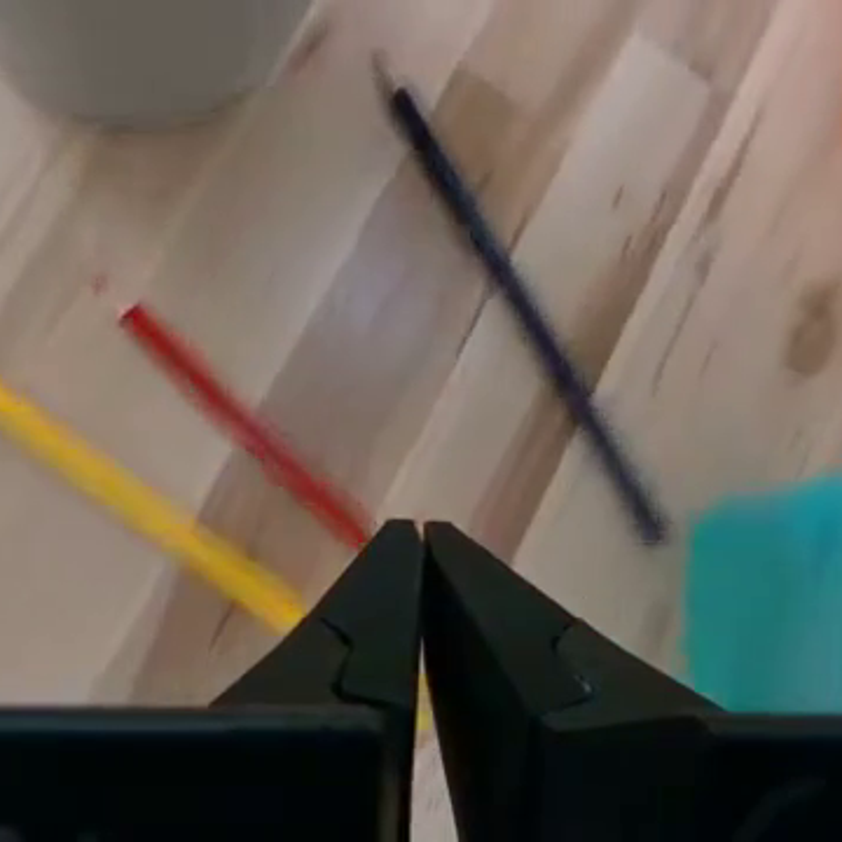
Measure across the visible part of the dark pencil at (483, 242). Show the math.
Actual size: about 17.4 cm
Edges: (374, 58), (661, 541)
Size in the image = sqrt((661 - 374)^2 + (541 - 58)^2) = 562 px
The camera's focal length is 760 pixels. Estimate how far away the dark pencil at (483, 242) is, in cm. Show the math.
Distance from the camera = focal length * actual size / size in the image = 760 * 17.4 / 562 = 23.5 cm
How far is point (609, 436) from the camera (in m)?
0.24
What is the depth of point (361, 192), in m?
0.22
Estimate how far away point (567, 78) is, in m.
0.24
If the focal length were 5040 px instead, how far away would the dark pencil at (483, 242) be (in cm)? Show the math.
Distance from the camera = focal length * actual size / size in the image = 5040 * 17.4 / 562 = 156.0 cm
